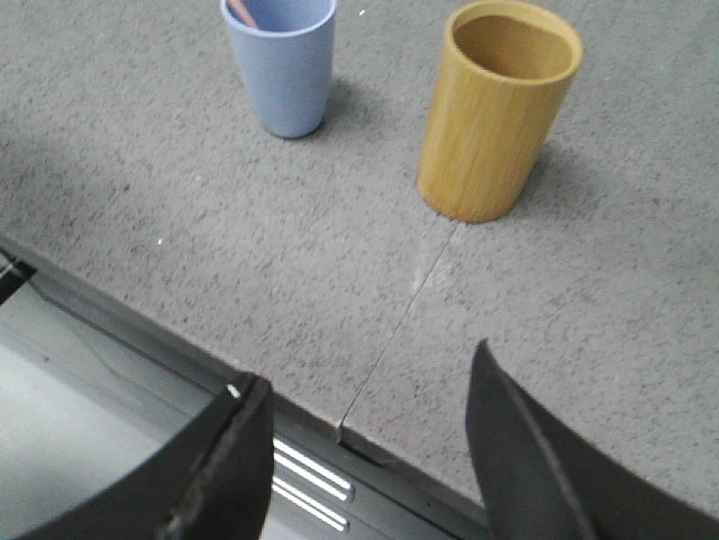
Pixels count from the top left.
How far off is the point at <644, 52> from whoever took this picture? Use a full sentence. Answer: From the lens, the point at <644, 52> is about 21.3 inches away.
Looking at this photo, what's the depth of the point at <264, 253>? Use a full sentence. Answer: From where the picture was taken, the point at <264, 253> is about 15.5 inches away.
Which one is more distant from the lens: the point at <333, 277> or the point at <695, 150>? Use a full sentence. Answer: Of the point at <333, 277> and the point at <695, 150>, the more distant from the viewpoint is the point at <695, 150>.
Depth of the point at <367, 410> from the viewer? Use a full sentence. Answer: From where the picture was taken, the point at <367, 410> is about 13.1 inches away.
